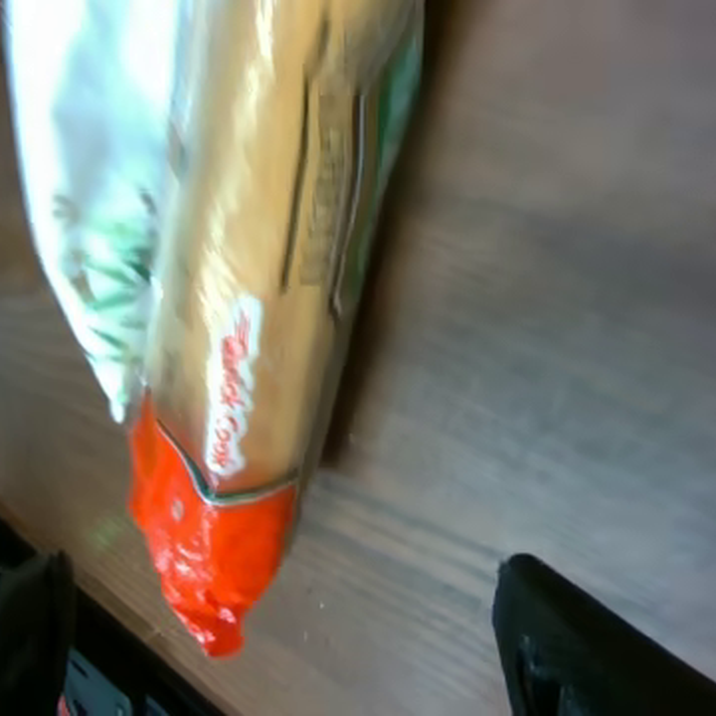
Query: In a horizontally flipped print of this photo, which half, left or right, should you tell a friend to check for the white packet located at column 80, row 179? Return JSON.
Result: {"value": "right"}
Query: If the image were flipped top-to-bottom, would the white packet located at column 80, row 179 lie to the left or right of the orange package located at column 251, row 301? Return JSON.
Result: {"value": "left"}
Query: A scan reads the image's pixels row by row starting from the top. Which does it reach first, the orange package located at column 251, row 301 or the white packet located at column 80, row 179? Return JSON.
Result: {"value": "the white packet"}
